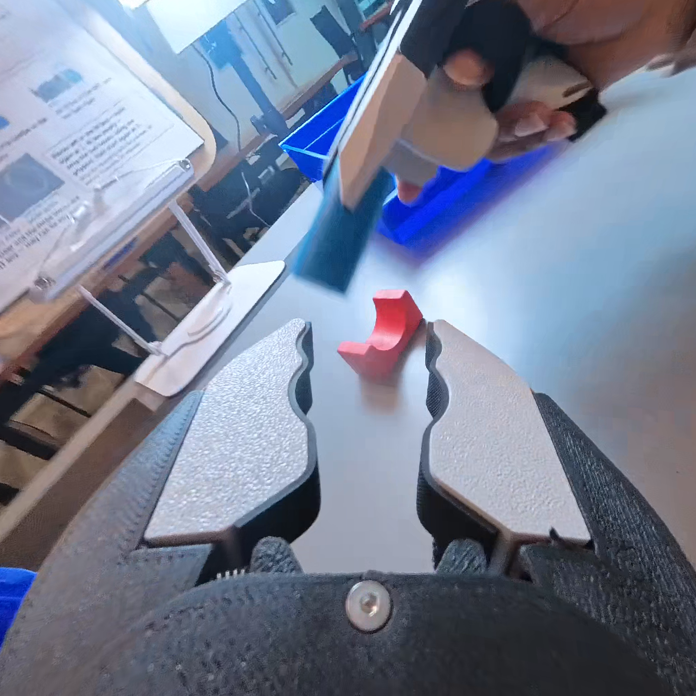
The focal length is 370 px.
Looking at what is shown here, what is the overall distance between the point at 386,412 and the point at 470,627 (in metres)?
0.197

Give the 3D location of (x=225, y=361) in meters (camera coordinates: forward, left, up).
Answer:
(0.423, 0.133, -0.015)

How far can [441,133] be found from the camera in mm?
156

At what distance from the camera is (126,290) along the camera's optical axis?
5.289 ft

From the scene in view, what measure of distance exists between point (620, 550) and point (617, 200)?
10.73 inches

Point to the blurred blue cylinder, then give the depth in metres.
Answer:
(337, 241), 0.169 metres

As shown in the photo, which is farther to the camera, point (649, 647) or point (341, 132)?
point (341, 132)

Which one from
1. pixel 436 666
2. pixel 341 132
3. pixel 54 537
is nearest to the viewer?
pixel 436 666

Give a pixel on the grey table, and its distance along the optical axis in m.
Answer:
(601, 338), 0.191 m

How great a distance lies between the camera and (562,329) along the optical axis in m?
0.208

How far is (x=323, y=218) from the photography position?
0.166 m

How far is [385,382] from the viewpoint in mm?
262

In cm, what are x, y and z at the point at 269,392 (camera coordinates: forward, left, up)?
(9.4, 1.9, -1.1)

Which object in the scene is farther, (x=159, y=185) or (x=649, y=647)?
(x=159, y=185)

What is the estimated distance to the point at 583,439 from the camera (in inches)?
3.04

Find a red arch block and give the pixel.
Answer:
(381,340)

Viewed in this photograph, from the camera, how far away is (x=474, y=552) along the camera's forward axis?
5.8 centimetres

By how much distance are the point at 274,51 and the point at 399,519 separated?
20.161ft

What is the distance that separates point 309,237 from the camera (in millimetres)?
168

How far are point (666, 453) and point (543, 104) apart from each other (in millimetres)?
170
